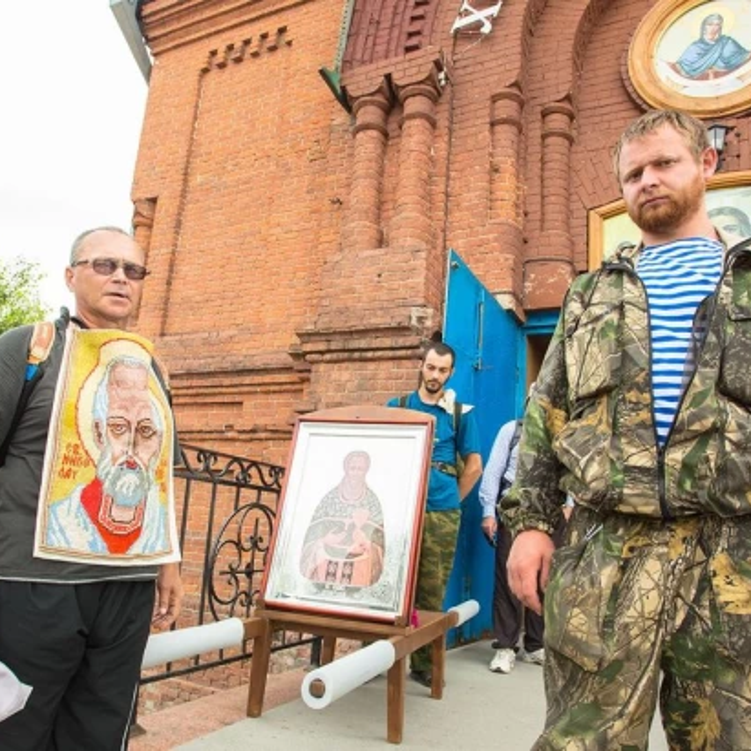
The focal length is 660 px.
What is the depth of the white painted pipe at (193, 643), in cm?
221.1
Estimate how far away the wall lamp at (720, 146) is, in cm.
537.1
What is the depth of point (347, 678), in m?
2.06
